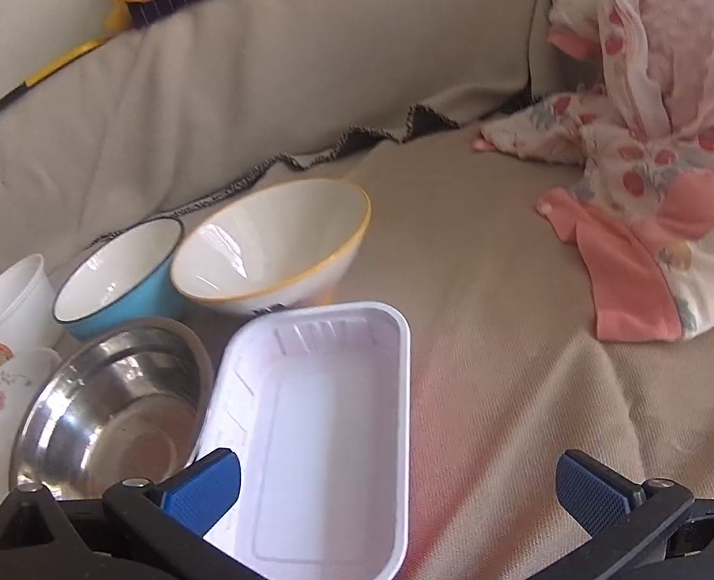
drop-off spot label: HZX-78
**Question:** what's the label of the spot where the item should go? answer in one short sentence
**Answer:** it should go to the spot labelled HZX-78.

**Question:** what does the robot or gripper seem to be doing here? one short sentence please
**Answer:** it seems to be handling or sorting some empty dishes and containers.

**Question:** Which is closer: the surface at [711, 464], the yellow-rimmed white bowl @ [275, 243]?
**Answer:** The surface at [711, 464]

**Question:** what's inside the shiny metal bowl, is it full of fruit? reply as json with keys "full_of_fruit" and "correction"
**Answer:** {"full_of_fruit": false, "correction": "the metal bowl is empty"}

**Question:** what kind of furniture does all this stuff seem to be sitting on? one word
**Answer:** sofa

